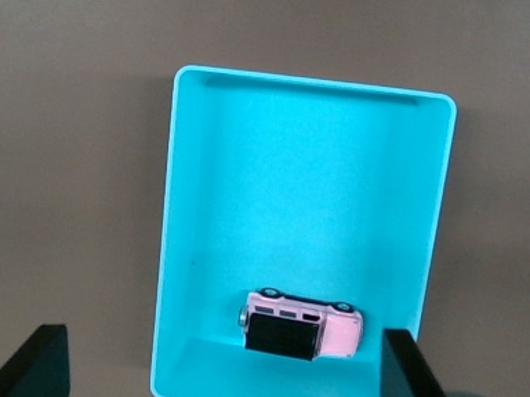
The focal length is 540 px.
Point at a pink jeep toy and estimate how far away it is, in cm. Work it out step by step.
Pixel: (290, 326)
Edges: (241, 315), (359, 337)
Span in the image = sqrt((359 - 241)^2 + (337 - 315)^2) = 120 px
True span: about 12.5 cm
Distance = focal length * true span / span in the image = 540 * 12.5 / 120 = 56.2 cm
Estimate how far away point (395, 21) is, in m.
0.53
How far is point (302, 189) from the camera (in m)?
0.56
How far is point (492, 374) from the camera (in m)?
0.58
